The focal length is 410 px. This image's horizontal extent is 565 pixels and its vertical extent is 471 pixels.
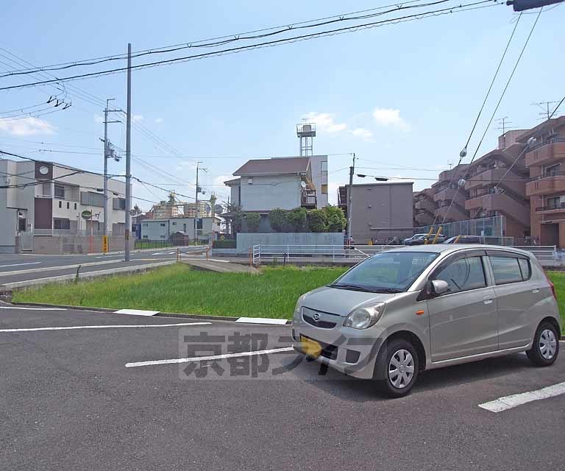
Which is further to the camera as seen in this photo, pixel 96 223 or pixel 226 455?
pixel 96 223

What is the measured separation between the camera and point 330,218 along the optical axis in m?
32.9

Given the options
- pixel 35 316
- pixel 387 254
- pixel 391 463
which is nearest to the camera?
pixel 391 463

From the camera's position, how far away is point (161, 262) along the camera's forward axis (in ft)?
80.2

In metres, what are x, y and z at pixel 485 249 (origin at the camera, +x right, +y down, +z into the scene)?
(2.59, 0.18, 5.30)

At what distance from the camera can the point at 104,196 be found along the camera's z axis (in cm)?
3819

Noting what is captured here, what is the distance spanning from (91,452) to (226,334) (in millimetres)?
3800

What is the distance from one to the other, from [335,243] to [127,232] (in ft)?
46.6

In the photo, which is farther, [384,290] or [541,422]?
[384,290]

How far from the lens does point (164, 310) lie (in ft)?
30.3

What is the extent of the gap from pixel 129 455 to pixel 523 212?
138ft

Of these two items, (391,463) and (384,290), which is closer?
(391,463)

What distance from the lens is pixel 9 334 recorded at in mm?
6941

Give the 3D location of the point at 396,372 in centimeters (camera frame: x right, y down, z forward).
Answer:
(116, 140, 424)

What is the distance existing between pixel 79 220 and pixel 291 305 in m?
45.9

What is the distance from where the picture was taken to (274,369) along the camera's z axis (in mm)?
5164

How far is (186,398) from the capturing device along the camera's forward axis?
4.18m

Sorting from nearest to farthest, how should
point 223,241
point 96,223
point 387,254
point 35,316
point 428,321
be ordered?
point 428,321 → point 387,254 → point 35,316 → point 223,241 → point 96,223

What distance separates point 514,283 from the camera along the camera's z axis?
5.29m

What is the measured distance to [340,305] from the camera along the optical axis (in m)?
4.50

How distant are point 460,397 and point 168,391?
3.04 m

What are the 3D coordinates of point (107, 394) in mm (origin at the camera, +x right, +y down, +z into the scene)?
(-1805, 1639, 4262)

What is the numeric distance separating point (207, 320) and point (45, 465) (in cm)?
531
